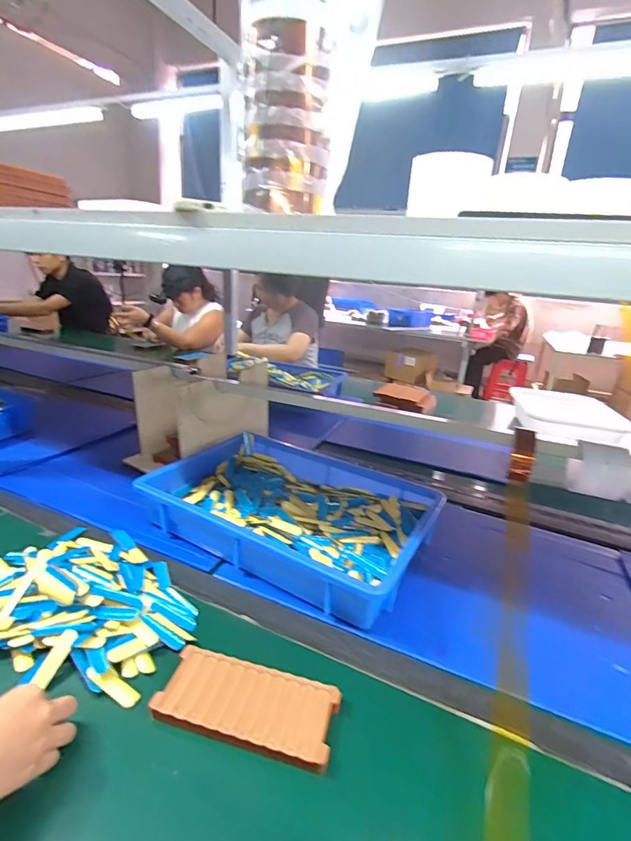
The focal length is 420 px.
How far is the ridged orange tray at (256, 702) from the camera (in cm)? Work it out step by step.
Edges: (149, 700), (329, 760)
Real span: about 19.0 cm
Span in pixels = sqrt((329 - 149)^2 + (760 - 700)^2) = 190 px
Distance = focal length * real span / span in pixels = 420 * 19.0 / 190 = 42.0 cm
